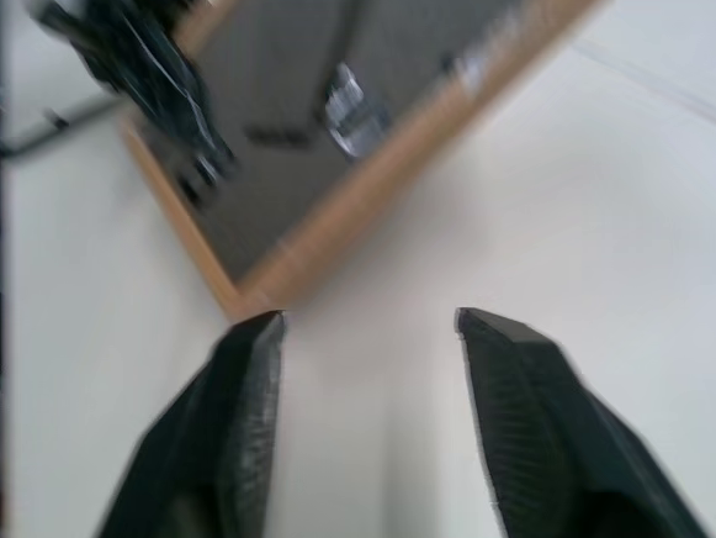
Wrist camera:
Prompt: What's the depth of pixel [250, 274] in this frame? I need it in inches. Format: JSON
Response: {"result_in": 7.1}

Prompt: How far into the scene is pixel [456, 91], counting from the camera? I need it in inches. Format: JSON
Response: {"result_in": 6.1}

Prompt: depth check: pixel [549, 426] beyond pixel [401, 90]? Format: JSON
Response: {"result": false}

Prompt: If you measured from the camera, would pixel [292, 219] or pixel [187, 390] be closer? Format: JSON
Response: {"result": "pixel [187, 390]"}

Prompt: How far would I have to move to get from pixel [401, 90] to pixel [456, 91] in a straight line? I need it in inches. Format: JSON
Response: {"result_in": 0.7}

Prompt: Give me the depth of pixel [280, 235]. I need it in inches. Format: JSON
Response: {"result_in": 7.0}

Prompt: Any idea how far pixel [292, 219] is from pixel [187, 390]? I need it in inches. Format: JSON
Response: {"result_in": 4.3}

